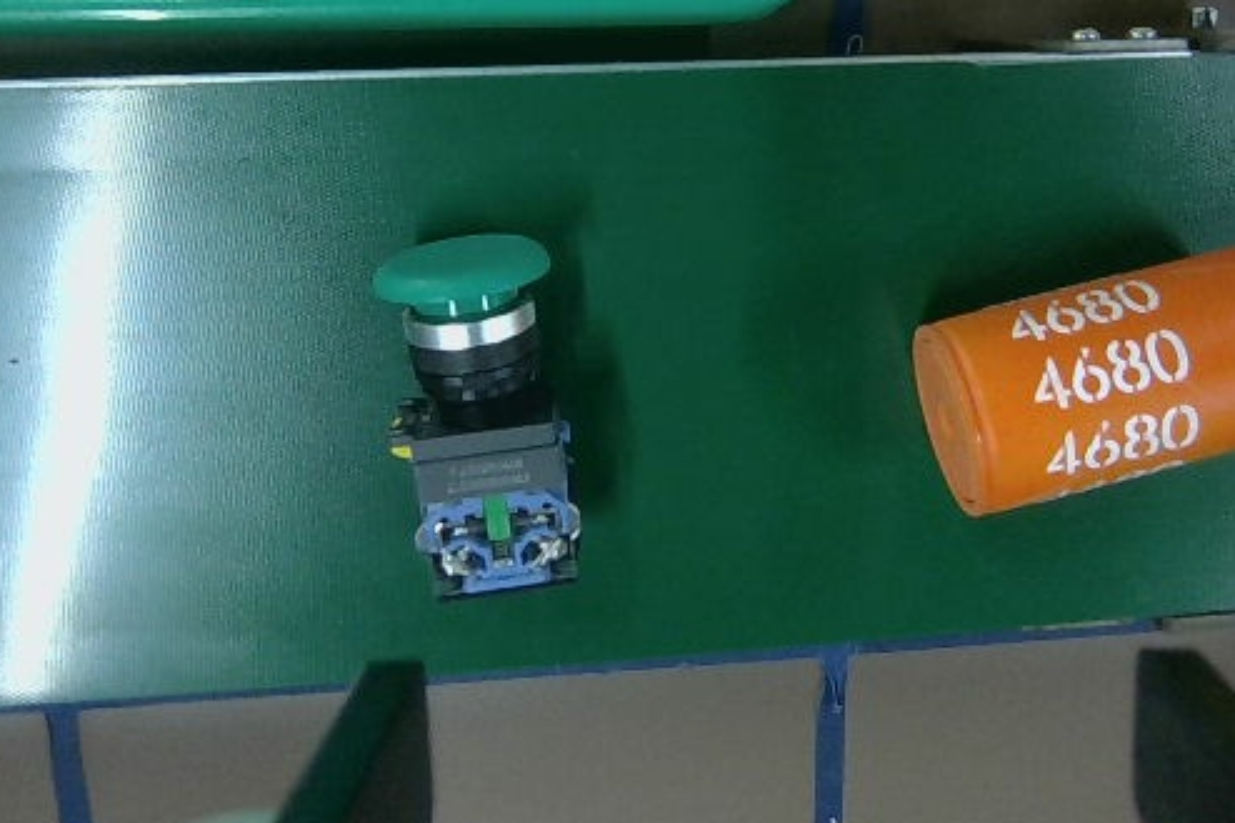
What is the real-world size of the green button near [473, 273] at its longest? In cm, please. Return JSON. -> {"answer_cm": 3.9}
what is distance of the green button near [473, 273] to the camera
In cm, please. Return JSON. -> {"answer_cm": 25.5}
